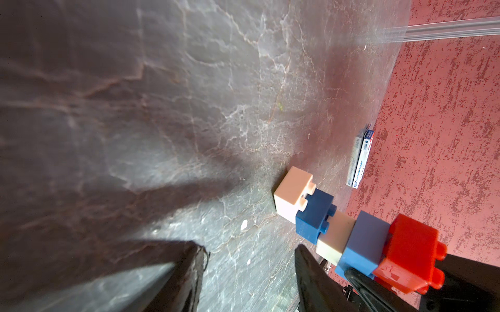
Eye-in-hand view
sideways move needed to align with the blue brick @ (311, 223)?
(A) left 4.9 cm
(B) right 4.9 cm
B
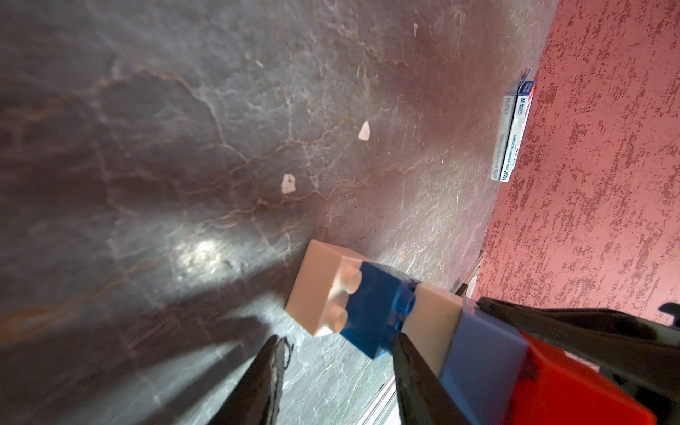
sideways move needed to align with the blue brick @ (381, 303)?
right 1.8 cm
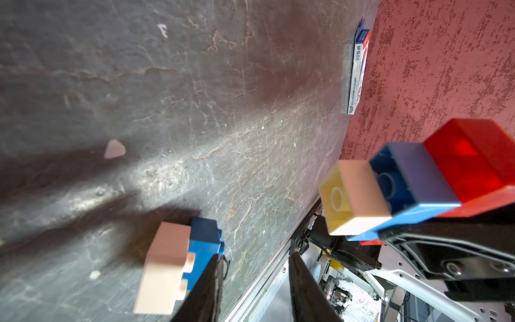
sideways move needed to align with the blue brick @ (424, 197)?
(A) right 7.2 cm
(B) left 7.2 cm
A
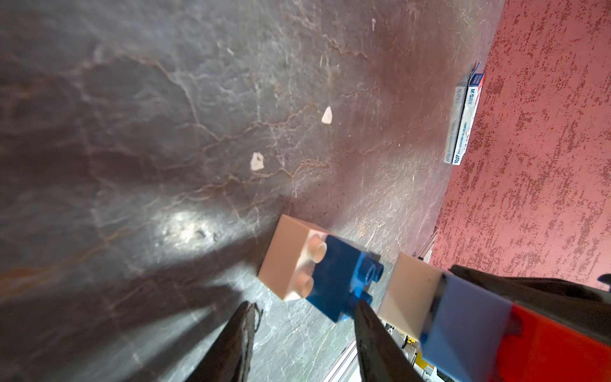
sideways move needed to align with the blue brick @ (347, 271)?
right 2.0 cm
